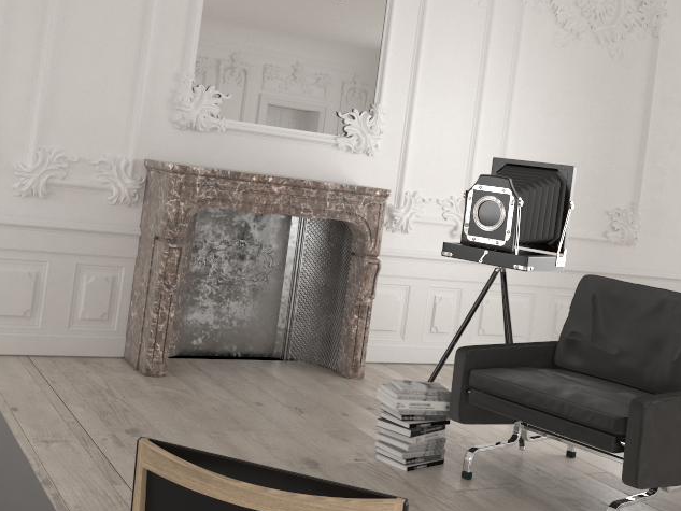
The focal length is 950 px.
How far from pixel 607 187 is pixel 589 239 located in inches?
18.0

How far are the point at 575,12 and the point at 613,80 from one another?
671 mm

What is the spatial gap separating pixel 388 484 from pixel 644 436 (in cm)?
111

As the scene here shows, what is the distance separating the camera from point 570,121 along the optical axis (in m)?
7.45

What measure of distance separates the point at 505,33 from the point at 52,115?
3406mm

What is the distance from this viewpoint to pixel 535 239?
522 cm

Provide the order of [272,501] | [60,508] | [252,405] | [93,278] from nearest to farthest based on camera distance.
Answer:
[272,501] < [60,508] < [252,405] < [93,278]

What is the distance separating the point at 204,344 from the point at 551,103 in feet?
10.6

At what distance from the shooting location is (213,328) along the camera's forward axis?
637 cm

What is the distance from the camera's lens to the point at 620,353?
471 centimetres

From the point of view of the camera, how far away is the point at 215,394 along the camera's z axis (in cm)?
542

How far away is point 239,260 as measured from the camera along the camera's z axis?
639 centimetres

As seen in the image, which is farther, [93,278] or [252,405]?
[93,278]

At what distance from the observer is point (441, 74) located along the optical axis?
22.4 ft

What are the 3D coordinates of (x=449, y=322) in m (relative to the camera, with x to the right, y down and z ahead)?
(0.80, 0.48, 7.13)

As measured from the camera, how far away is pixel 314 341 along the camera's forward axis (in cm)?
654

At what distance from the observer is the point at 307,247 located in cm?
652

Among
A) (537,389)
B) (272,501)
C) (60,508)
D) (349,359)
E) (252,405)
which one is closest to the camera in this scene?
(272,501)

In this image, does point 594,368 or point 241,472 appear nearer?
point 241,472

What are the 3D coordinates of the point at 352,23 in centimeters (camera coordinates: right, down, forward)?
(8, -159, 641)

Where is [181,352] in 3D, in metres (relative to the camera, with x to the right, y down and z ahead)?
(-1.04, 0.62, 6.29)

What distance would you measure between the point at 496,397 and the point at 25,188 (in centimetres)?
296

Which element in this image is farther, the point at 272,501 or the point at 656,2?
the point at 656,2
